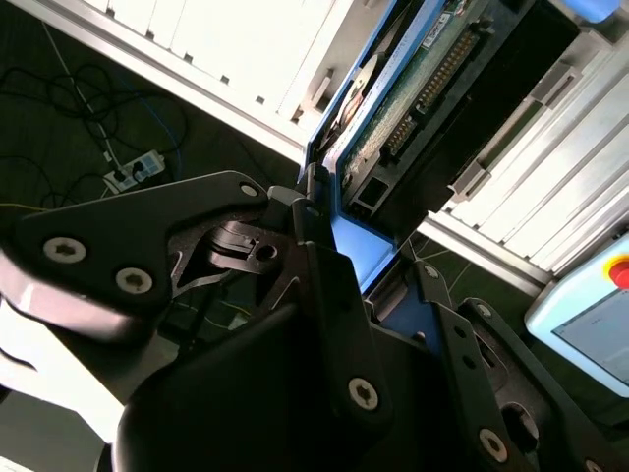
Input: Does the camera see pixel <139, 48> from a shorter distance than the blue rail at <359, 246>?
Output: no
Input: Which one's further back, pixel <65, 249> or pixel <41, 42>?
Output: pixel <41, 42>
Input: Give me the difference in range between pixel <326, 26> and pixel <352, 383>, the first being farther.
Output: roughly 11.1 in
